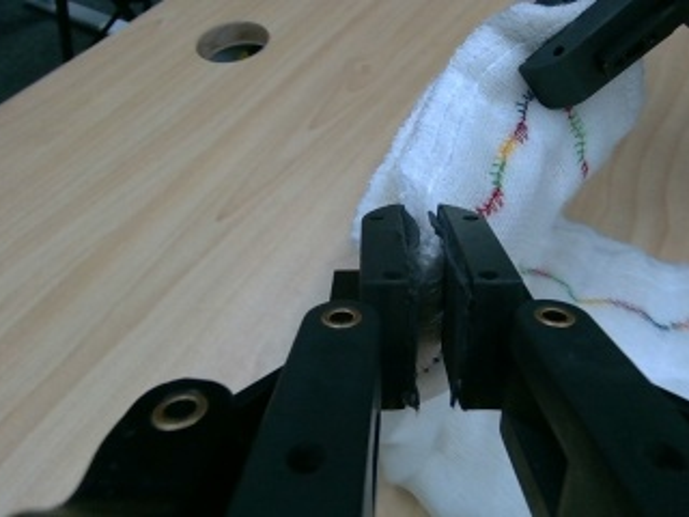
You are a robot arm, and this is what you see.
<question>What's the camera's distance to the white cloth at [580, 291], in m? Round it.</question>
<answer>0.19 metres</answer>
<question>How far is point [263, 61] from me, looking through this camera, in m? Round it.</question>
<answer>0.30 metres</answer>
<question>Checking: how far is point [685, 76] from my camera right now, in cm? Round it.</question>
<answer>26 centimetres</answer>
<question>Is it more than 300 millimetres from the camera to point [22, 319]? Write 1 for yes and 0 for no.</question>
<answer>0</answer>
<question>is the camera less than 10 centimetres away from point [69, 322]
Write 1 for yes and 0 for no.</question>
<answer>0</answer>
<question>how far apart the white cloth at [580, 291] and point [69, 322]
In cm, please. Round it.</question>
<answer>22 centimetres</answer>
